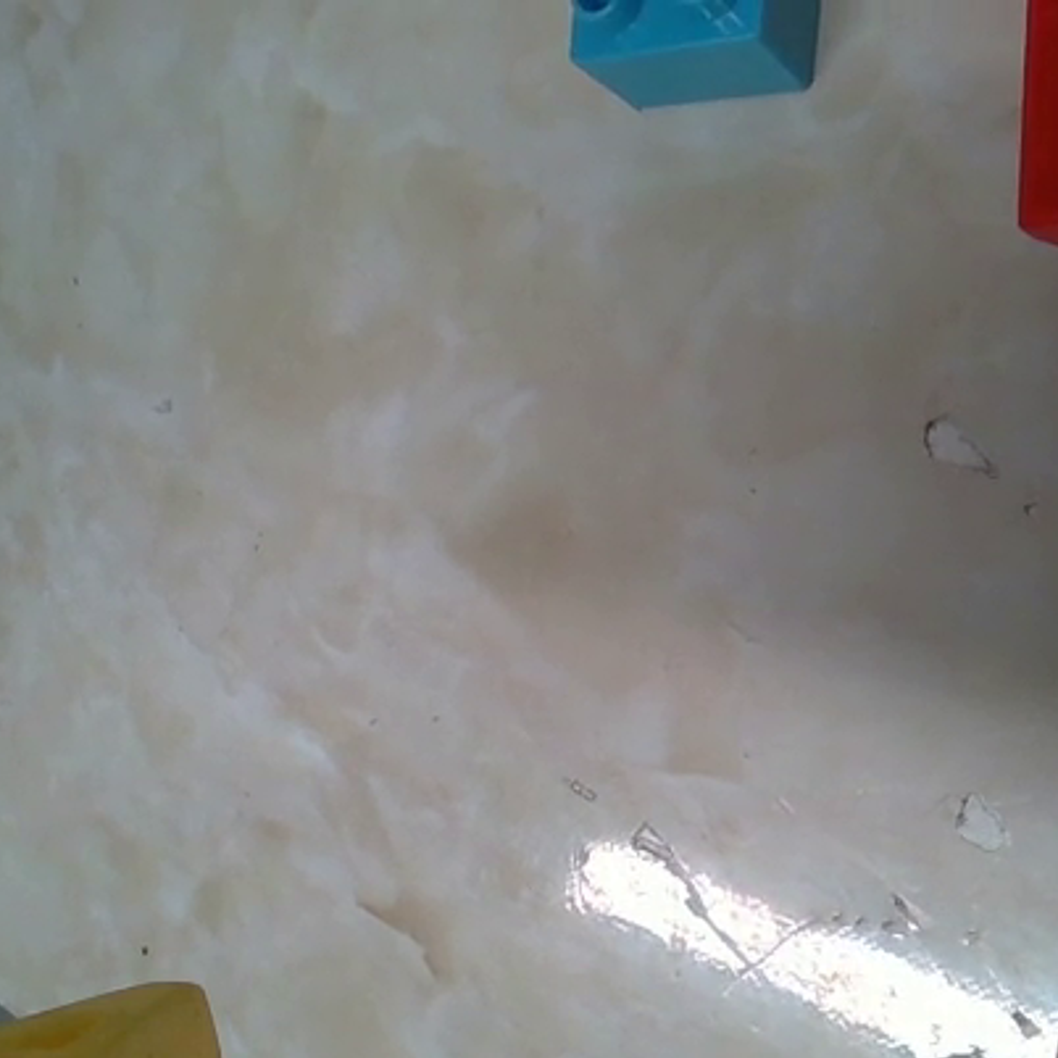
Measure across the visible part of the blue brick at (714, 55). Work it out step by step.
True span: about 3.6 cm
Edges: (569, 55), (814, 55)
Span in the image = 814 - 569 = 245 px
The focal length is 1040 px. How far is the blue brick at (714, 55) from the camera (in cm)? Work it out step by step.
Distance from the camera = focal length * true span / span in the image = 1040 * 3.6 / 245 = 15.3 cm
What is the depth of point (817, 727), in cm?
16.1
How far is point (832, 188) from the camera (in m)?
0.154
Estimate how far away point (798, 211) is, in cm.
15.6
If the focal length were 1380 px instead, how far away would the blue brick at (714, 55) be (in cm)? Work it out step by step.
Distance from the camera = focal length * true span / span in the image = 1380 * 3.6 / 245 = 20.3 cm
